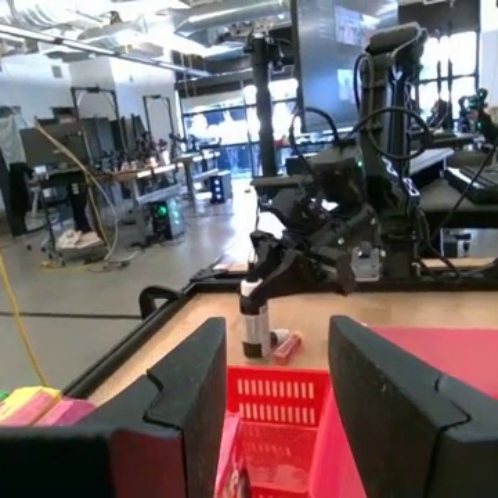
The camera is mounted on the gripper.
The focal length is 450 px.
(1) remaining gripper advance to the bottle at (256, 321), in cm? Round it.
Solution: 38 cm forward.
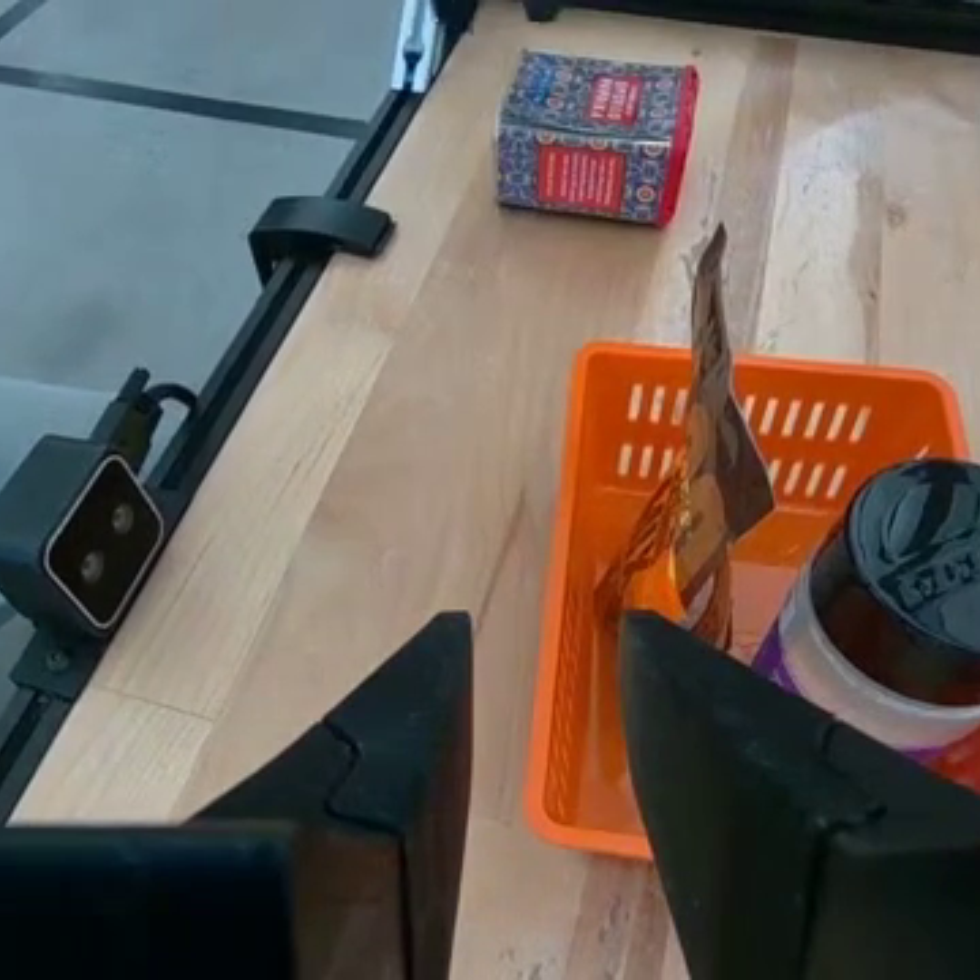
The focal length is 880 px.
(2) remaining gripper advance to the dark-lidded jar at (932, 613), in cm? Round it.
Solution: 4 cm forward.
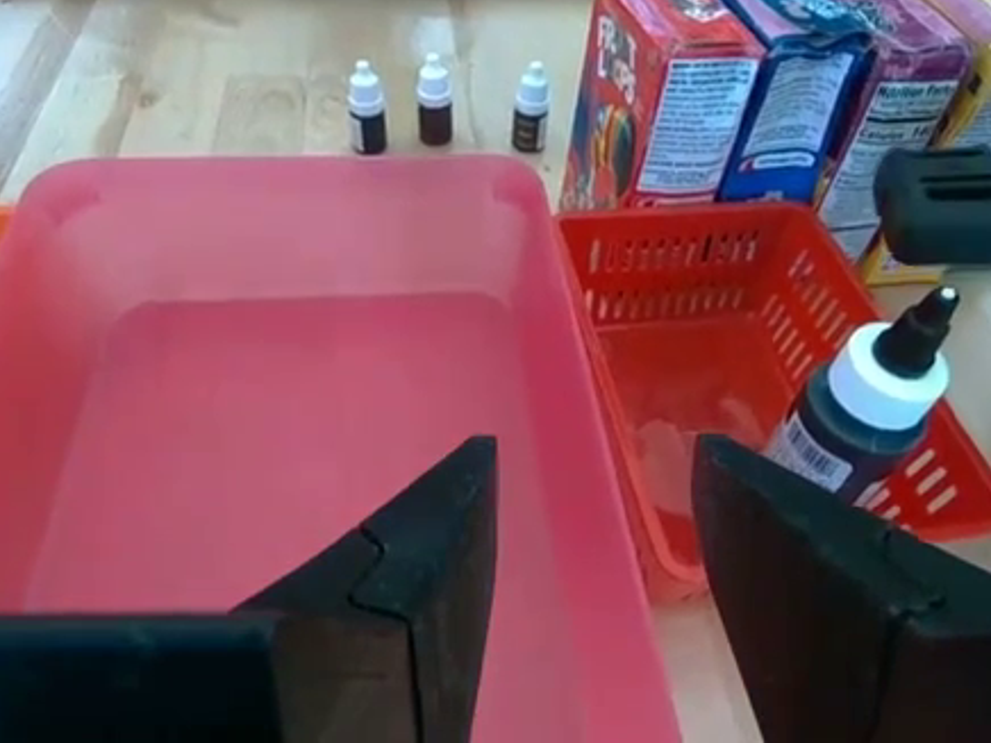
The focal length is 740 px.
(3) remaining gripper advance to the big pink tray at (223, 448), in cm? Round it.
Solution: 14 cm forward.
